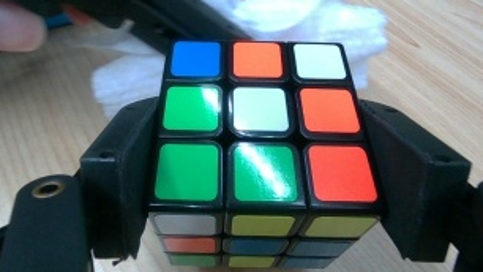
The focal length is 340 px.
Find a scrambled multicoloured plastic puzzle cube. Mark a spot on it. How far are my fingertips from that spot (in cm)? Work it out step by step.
Where the fingertips would meet: pixel (249, 129), depth ≈ 11.2 cm
Scrambled multicoloured plastic puzzle cube: pixel (265, 198), depth ≈ 7.0 cm
Ahead = object depth - fingertip depth = 7.0 - 11.2 = -4.2 cm
Right of the fingertips ≈ 0.0 cm
Down from the fingertips ≈ 1.2 cm
Distance = sqrt(ahead^2 + right^2 + down^2) = sqrt((-4.2)^2 + 0.0^2 + 1.2^2) = 4.4 cm
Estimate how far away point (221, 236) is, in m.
0.083
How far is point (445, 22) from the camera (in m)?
0.223
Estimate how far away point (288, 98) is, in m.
0.086
